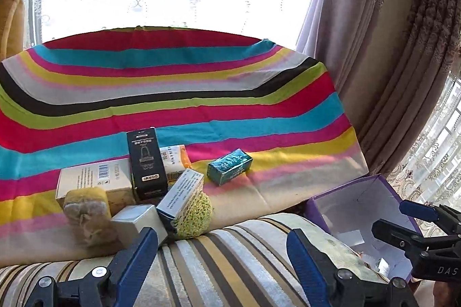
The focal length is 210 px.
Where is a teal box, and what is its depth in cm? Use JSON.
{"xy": [230, 166], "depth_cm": 30.3}
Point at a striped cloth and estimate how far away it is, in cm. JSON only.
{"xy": [164, 82], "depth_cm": 52.8}
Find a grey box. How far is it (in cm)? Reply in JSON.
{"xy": [135, 221], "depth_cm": 18.0}
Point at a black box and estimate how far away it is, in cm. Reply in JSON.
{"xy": [147, 164], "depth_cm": 23.3}
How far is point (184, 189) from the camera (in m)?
0.23
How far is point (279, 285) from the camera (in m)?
0.14
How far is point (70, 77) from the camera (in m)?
0.42
